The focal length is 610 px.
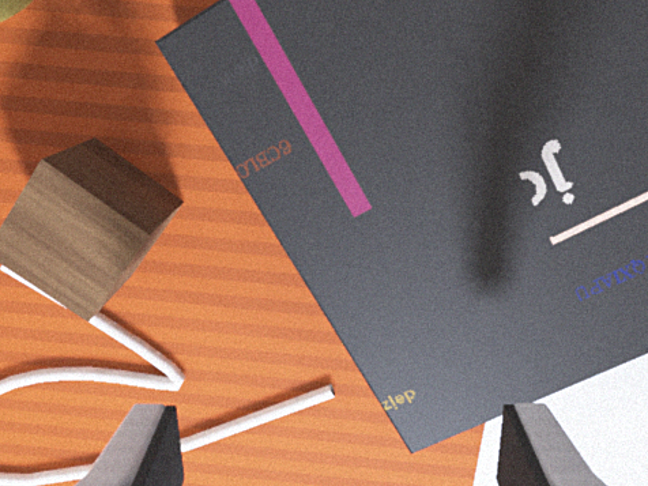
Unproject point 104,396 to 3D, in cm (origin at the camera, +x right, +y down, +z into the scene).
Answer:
(-6.6, 4.6, 18.6)

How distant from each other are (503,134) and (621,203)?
31 millimetres

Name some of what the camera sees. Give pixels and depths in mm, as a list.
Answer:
- block (83, 226): 138 mm

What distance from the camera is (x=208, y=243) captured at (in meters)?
0.167

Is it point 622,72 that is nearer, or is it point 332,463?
point 622,72

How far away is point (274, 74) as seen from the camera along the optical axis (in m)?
0.131

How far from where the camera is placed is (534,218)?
13.8 centimetres

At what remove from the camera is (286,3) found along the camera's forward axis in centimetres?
12.6

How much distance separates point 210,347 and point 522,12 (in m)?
0.119

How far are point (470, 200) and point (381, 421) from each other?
0.258 ft

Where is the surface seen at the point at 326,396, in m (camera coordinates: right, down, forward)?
(0.001, 0.044, 0.176)

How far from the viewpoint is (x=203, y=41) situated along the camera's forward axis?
0.425 feet

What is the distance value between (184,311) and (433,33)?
10.1cm

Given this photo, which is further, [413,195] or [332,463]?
[332,463]

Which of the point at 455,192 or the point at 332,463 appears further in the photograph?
the point at 332,463

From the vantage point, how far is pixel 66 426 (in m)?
0.190

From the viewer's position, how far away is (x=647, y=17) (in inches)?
4.82

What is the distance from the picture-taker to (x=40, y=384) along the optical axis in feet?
0.609
